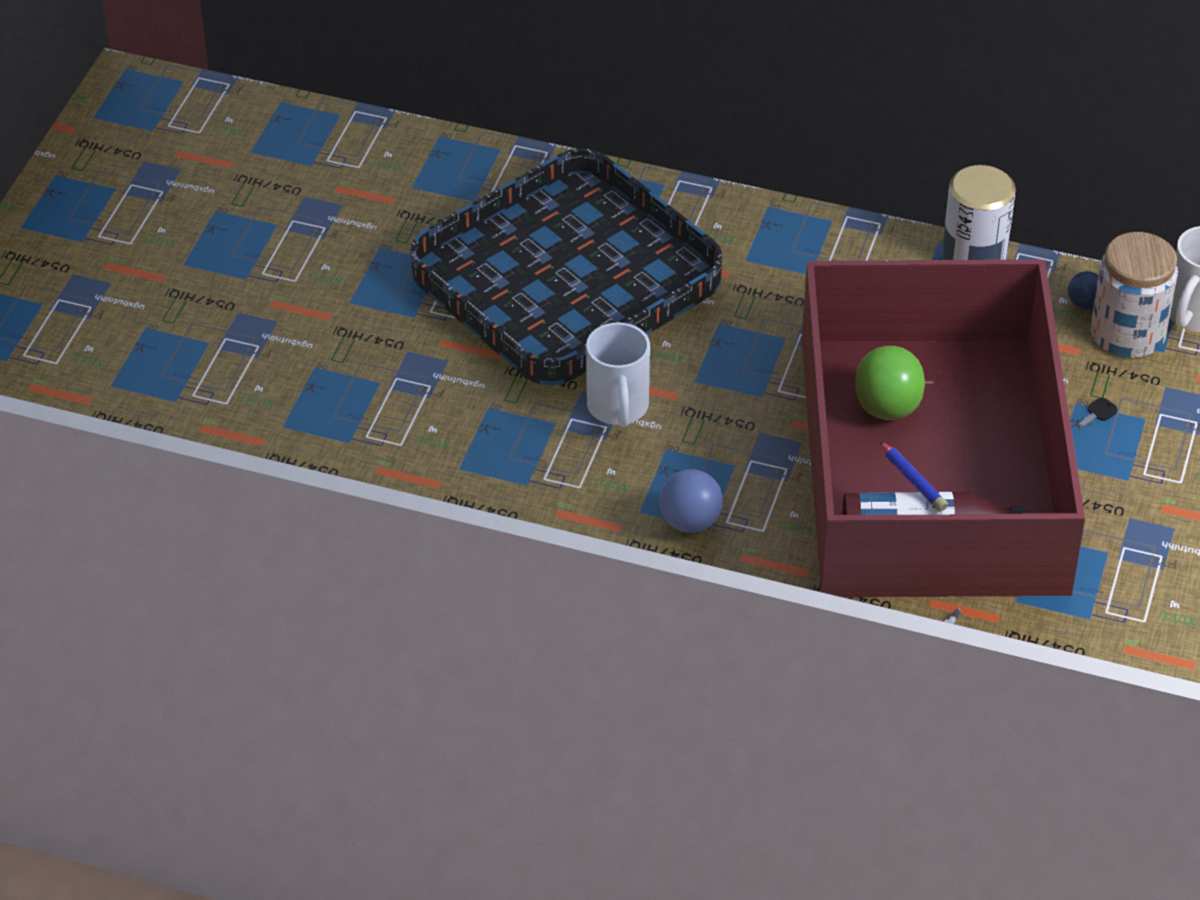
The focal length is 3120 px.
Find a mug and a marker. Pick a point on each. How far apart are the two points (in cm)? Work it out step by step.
Mug: at (618, 373), depth: about 333.9 cm
Marker: at (915, 478), depth: about 323.8 cm
Difference across the image: about 32.8 cm
Depth difference = 333.9 - 323.8 = 10.1 cm
Distance = sqrt(difference across the image^2 + depth difference^2) = sqrt(32.8^2 + 10.1^2) = 34.3 cm
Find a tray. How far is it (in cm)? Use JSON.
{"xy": [564, 263], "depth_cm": 356.7}
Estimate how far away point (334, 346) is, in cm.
348.0
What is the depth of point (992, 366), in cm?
345.4
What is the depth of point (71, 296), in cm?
353.4
